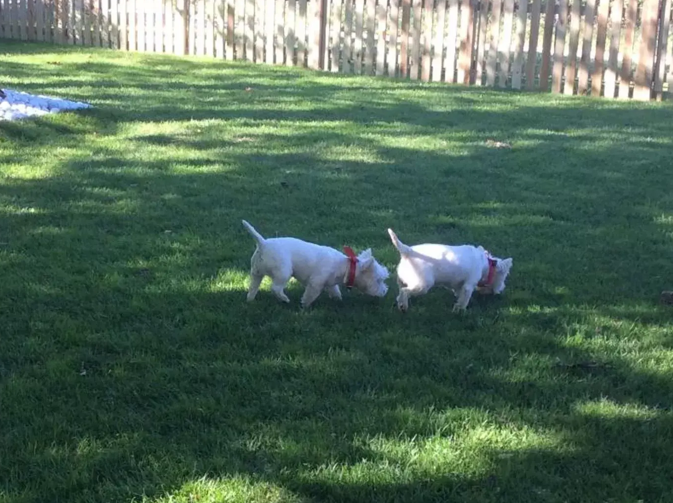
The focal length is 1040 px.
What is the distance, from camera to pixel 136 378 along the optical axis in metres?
4.25

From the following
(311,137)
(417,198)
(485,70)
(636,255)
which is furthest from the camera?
(485,70)

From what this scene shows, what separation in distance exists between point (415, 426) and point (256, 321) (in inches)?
50.8

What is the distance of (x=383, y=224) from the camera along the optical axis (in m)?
6.69

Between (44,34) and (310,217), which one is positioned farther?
(44,34)

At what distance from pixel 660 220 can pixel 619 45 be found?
636 cm

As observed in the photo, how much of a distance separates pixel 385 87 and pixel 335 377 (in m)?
9.22

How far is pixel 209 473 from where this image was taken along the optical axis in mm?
3513

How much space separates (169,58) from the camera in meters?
15.2

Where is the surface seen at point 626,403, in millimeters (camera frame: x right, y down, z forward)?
(1162, 608, 4197)

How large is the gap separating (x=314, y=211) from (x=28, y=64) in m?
8.51

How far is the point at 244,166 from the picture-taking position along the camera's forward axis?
27.0 ft

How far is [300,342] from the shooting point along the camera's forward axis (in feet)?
15.4

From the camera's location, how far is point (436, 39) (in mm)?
13879

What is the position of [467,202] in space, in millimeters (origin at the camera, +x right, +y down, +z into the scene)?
(919, -345, 7339)

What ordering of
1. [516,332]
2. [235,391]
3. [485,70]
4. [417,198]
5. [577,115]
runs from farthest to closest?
[485,70]
[577,115]
[417,198]
[516,332]
[235,391]

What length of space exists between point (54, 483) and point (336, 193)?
4306 mm

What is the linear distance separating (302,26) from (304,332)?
10758 mm

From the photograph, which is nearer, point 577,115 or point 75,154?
point 75,154

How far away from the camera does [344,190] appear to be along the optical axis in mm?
7524

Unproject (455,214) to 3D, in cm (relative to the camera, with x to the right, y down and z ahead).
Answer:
(80, -24, 699)

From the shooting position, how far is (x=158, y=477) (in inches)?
136

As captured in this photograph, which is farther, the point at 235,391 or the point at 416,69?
the point at 416,69
